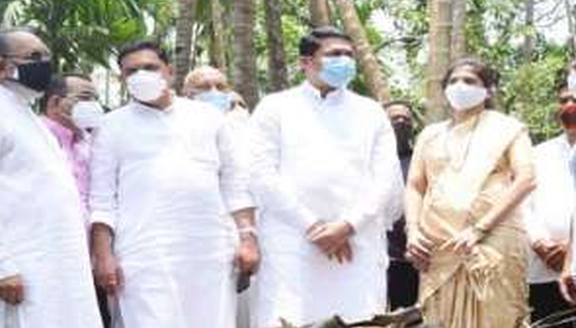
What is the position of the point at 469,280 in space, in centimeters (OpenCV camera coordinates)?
(73, 47, 533)

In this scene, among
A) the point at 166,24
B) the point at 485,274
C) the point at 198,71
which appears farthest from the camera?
the point at 166,24

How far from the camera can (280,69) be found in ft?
34.3

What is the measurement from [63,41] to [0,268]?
12.0 meters

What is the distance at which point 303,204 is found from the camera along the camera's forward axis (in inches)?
217

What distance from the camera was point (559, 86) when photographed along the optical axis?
6909 millimetres

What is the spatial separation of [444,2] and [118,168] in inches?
96.0

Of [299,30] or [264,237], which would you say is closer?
[264,237]

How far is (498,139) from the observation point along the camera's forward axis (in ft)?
18.1

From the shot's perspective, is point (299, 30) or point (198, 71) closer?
point (198, 71)

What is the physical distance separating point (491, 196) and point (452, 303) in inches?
18.4

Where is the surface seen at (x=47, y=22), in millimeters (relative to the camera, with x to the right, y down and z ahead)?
(-2921, -1728, 15813)

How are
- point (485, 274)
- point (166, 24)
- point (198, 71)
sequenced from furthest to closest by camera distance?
point (166, 24) → point (198, 71) → point (485, 274)

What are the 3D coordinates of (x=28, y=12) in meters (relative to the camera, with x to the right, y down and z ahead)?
(-3.16, -1.85, 15.80)

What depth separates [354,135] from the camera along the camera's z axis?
5608mm

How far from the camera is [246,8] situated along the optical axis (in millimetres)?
9213

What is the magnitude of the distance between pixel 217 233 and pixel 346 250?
21.6 inches

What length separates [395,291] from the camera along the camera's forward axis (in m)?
6.77

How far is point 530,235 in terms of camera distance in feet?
18.8

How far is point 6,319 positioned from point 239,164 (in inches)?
52.4

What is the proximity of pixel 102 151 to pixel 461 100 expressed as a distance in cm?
152

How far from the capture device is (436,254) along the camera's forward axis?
5461mm
